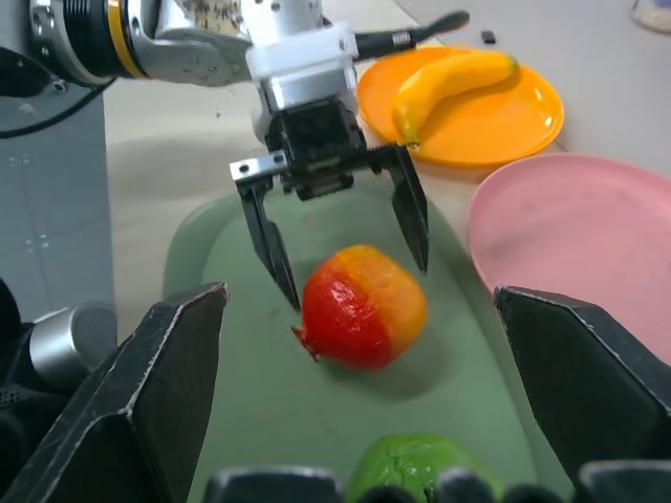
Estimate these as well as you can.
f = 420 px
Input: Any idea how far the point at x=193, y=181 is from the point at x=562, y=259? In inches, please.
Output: 11.4 inches
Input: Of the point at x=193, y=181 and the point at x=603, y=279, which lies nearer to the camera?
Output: the point at x=603, y=279
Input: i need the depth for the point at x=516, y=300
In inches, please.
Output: 3.6 inches
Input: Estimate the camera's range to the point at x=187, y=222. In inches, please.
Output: 12.2 inches
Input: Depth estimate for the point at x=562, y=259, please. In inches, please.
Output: 11.5 inches
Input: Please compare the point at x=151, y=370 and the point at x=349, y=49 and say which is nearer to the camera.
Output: the point at x=151, y=370
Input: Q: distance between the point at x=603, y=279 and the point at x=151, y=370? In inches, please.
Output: 12.0 inches
